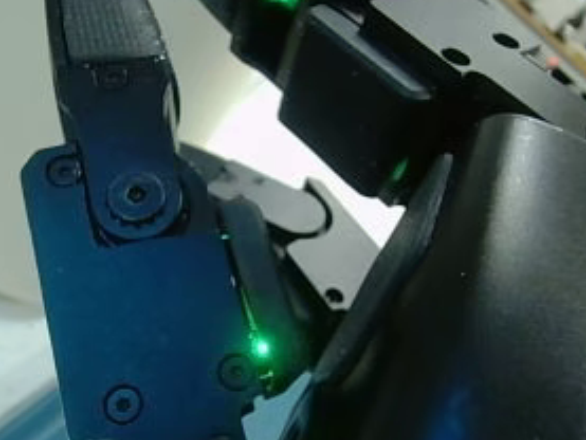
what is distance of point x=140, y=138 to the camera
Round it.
8 cm

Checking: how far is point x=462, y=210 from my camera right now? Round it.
7 cm

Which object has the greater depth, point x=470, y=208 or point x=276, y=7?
Point x=276, y=7

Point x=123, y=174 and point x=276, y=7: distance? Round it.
4 cm

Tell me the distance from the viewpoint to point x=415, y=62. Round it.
9 cm

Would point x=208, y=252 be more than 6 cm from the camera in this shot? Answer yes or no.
Yes

